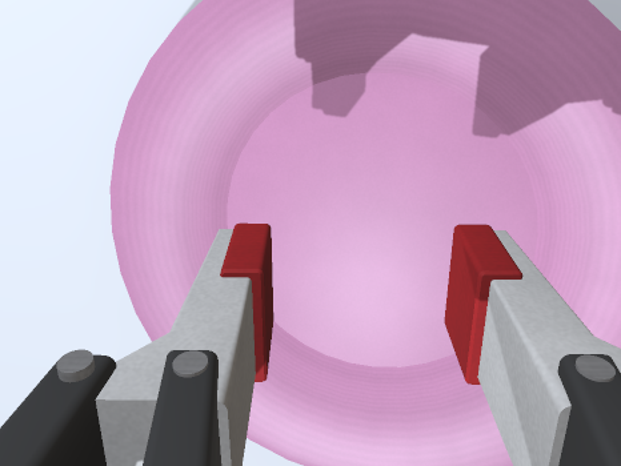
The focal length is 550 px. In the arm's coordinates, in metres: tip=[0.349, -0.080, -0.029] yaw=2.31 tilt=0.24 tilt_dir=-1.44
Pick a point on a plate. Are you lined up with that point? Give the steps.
Plate: at (376, 175)
Going straight down, the gripper lands at: (384, 194)
Error right in the image ≈ -0.004 m
Error up in the image ≈ 0.006 m
Image right, in the arm's axes = (cos(yaw), sin(yaw)) = (cos(2.31), sin(2.31)) = (-0.674, 0.739)
Image up, in the arm's axes = (-sin(yaw), cos(yaw)) = (-0.739, -0.674)
Move = error right * image right + error up * image up = -0.004 * (-0.674, 0.739) + 0.006 * (-0.739, -0.674) = (-0.002, -0.007) m
Goal = tip + move = (0.349, -0.080) + (-0.002, -0.007) = (0.347, -0.087) m
Length of the move = sqrt((-0.002)^2 + (-0.007)^2) = 0.007 m
Lined up (within 0.02 m)? 0.007 < 0.02, so yes
